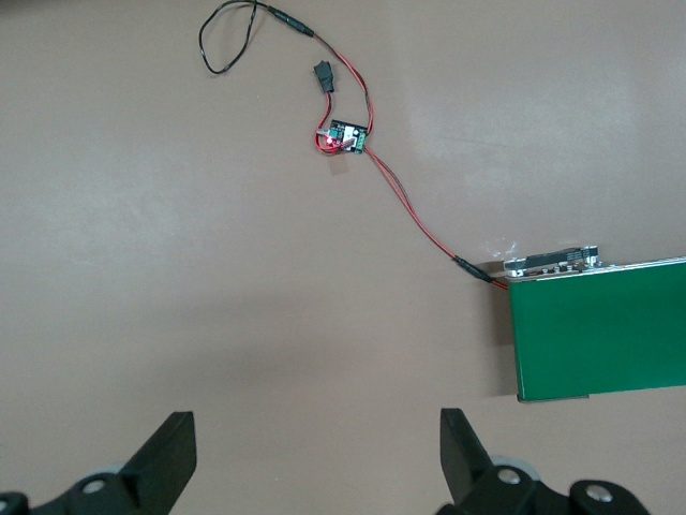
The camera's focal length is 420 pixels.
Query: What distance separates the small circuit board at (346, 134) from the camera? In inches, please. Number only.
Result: 21.4
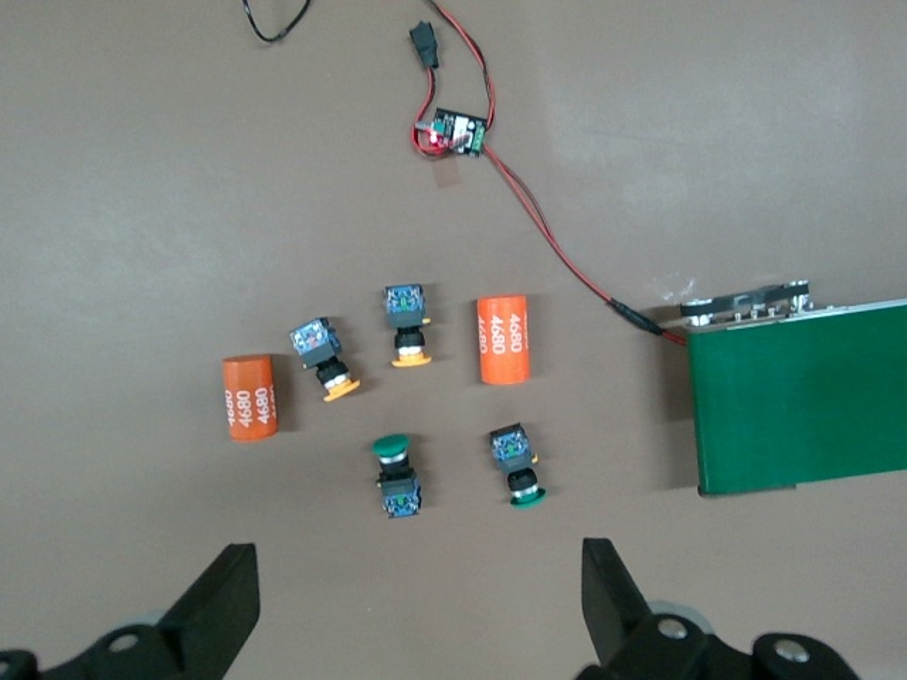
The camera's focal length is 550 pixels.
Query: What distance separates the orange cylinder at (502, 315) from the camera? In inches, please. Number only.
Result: 19.6
